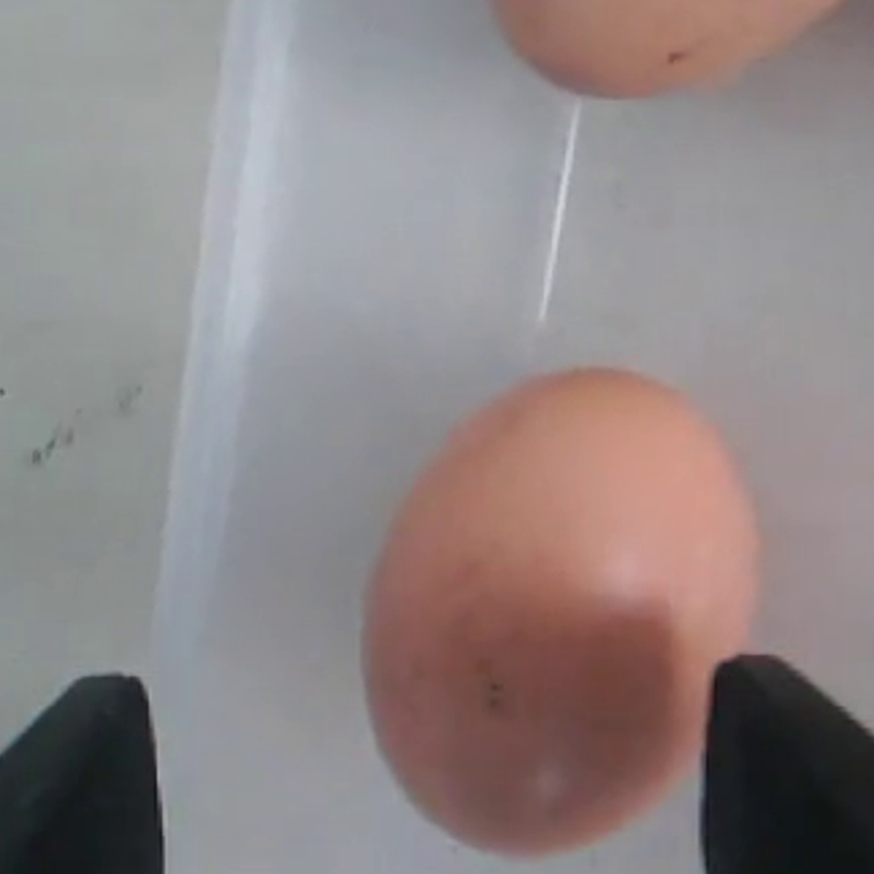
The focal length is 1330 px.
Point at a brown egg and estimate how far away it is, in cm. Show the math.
Position in the image: (561, 596)
Opposite edges: (468, 842), (646, 380)
Size in pixels = sqrt((646 - 468)^2 + (842 - 380)^2) = 495 px
Physical size: about 5.4 cm
Depth = focal length * physical size / size in pixels = 1330 * 5.4 / 495 = 14.5 cm
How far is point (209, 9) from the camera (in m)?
0.222
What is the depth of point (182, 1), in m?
0.226
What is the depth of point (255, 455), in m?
0.218
